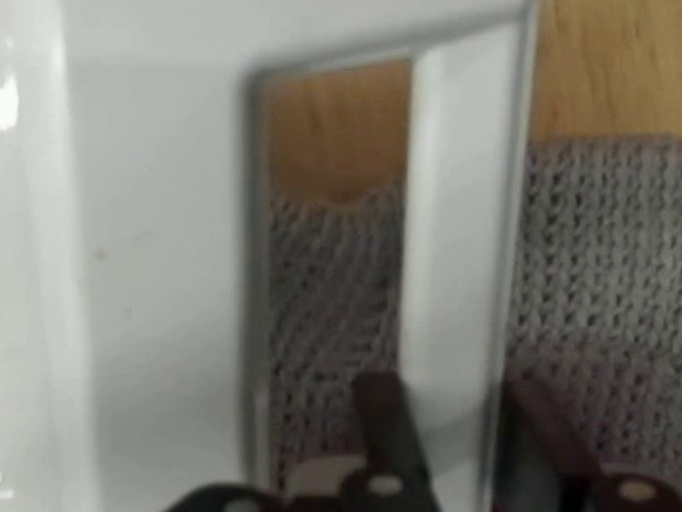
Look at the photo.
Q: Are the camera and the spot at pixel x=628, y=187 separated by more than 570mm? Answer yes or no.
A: no
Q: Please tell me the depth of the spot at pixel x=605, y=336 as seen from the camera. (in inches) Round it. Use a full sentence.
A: The distance from the camera to the spot at pixel x=605, y=336 is 12in.
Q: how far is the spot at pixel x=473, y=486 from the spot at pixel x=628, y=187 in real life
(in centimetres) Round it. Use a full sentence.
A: Measured point to point, the spot at pixel x=628, y=187 and the spot at pixel x=473, y=486 are 16cm apart.
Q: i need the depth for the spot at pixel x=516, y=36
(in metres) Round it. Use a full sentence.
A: The spot at pixel x=516, y=36 is at a depth of 0.14m.
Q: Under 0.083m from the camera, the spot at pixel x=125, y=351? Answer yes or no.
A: no
